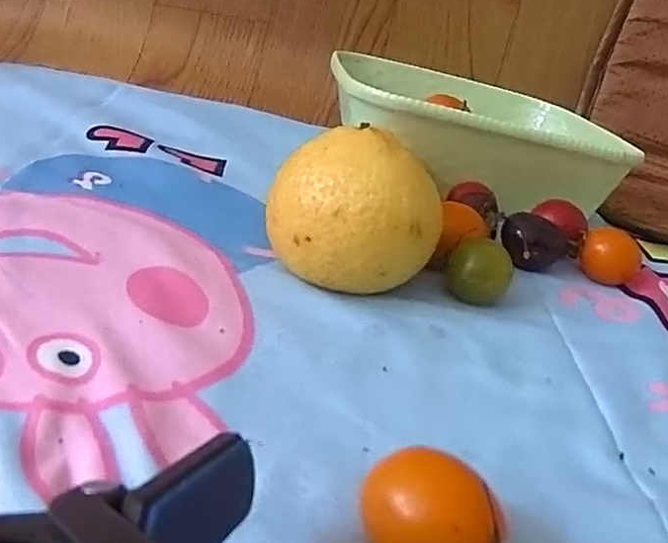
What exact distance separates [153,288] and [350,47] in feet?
1.071

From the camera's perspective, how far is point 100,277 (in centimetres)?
24.6

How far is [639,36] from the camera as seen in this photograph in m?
0.489

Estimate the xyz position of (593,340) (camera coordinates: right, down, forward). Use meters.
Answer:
(0.101, 0.027, 0.276)

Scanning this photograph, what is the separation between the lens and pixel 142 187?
0.318 meters

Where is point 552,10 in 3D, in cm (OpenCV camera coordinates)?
(15.4, -19.2, 49.9)

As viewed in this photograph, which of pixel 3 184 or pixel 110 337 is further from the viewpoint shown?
pixel 3 184

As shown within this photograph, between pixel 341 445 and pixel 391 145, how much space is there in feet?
0.373

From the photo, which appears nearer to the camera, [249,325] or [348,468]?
[348,468]

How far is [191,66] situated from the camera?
0.506 m

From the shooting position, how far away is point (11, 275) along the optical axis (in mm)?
235

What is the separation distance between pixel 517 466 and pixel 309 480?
6.1cm

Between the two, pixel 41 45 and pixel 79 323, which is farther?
pixel 41 45

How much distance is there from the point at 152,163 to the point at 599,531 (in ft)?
0.842

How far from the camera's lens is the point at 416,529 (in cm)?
15.1

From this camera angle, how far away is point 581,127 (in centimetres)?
45.3

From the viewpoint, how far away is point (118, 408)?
0.191m

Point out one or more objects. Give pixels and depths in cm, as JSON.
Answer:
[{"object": "pale green bowl", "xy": [514, 144], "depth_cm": 34.9}, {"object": "orange tomato", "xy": [432, 515], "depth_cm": 15.1}, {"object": "large yellow citrus fruit", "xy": [356, 209], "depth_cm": 24.8}]
